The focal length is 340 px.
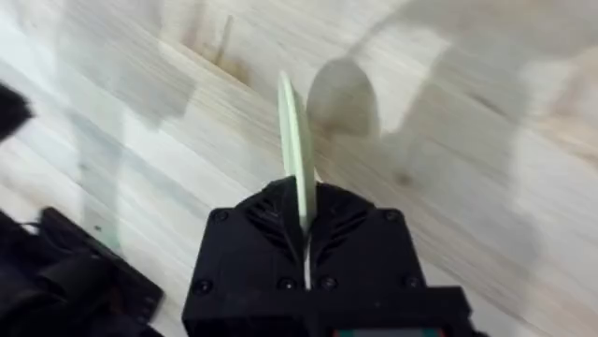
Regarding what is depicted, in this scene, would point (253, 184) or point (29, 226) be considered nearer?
point (253, 184)

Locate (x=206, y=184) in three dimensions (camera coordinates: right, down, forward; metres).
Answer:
(-0.101, 0.022, 0.360)

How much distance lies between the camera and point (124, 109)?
364 mm

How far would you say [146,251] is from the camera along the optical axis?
16.59 inches

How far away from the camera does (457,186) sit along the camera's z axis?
0.28 metres

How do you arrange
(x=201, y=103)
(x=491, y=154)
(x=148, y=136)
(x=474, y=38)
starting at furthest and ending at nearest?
(x=148, y=136), (x=201, y=103), (x=491, y=154), (x=474, y=38)

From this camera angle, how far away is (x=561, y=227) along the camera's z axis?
0.26m

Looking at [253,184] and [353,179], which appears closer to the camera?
[353,179]

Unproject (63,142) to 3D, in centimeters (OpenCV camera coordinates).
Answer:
(-28.9, -2.5, 41.1)

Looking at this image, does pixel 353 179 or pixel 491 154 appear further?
pixel 353 179

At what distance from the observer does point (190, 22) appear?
0.31m

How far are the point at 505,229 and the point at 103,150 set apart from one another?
16.41 inches

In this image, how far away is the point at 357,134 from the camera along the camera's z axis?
0.29 m

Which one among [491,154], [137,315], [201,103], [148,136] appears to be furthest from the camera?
[137,315]

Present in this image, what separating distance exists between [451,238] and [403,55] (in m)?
0.16

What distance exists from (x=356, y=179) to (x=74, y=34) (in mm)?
326

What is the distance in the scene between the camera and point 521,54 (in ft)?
0.77

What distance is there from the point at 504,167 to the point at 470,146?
0.096 feet

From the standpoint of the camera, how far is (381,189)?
29.9 centimetres

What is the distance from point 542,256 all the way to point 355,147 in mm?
174

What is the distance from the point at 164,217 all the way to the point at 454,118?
320mm

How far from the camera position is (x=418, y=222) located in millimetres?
298

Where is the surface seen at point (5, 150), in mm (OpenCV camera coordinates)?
(-394, -18, 451)
